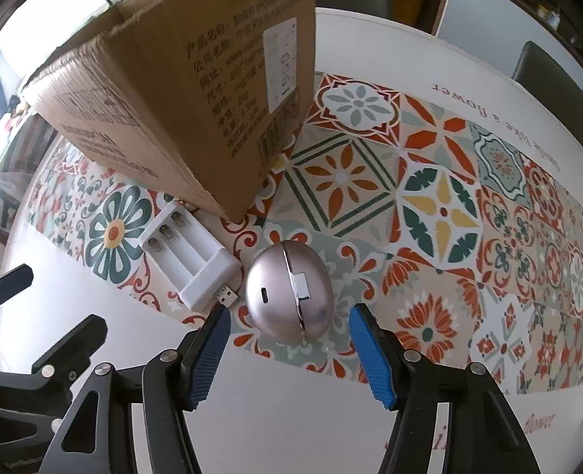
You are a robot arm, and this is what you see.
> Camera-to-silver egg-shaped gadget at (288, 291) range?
around 5.0 in
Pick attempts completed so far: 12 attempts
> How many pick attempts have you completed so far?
12 attempts
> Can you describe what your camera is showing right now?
A shiny rounded silver object sits on a floral tile-patterned runner on a white table, beside a small white plastic object and a brown cardboard box, with black gripper fingers in the foreground.
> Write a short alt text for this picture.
Black gripper fingers reach toward a shiny silver object on a colourful patterned runner.
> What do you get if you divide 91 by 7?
Dividing 91 by 7 gives 13.
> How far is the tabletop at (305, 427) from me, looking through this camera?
around 4.9 in
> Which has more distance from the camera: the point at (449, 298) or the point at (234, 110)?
the point at (449, 298)
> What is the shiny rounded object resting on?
The patterned runner
